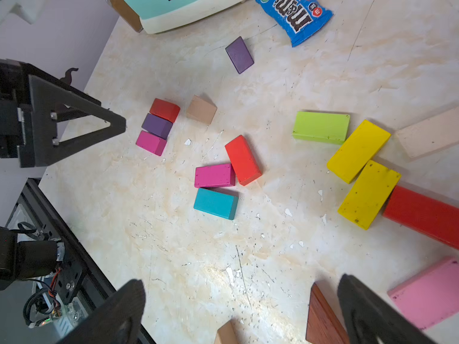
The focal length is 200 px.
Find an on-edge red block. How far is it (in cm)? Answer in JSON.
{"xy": [437, 219], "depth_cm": 17.6}
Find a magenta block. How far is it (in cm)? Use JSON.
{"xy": [214, 175], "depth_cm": 28.8}
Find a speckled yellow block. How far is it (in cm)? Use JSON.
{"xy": [374, 184], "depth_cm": 20.1}
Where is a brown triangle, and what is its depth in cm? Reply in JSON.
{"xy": [326, 334], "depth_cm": 17.8}
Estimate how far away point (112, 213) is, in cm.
38.7
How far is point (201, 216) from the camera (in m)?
0.30
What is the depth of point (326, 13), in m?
0.28
